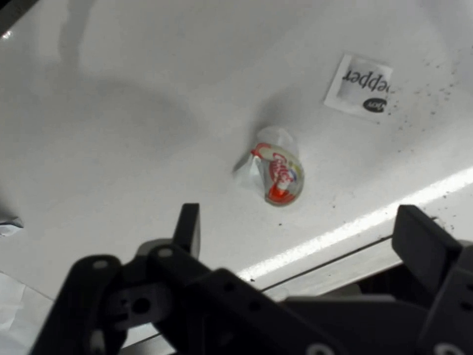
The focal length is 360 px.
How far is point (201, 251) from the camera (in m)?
0.224
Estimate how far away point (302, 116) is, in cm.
18.5
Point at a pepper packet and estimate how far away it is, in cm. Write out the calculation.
Pixel: (360, 86)
Edge pixels: (333, 77), (388, 97)
Apparent size = sqrt((388 - 333)^2 + (97 - 77)^2) = 59 px
True size: about 2.8 cm
Depth = focal length * true size / apparent size = 360 * 2.8 / 59 = 17.1 cm
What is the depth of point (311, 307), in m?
0.092
